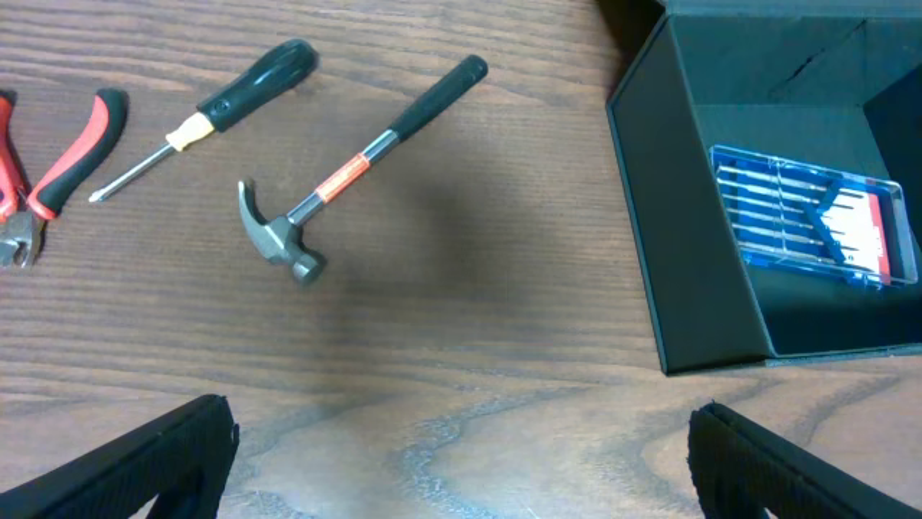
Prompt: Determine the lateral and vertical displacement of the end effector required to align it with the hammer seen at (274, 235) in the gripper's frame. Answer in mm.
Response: 100 millimeters left, 25 millimeters down

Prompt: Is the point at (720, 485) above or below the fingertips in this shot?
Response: below

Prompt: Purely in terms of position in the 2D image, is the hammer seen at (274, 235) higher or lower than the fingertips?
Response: higher

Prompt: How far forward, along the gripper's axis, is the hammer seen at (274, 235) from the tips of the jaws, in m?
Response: 0.157 meters

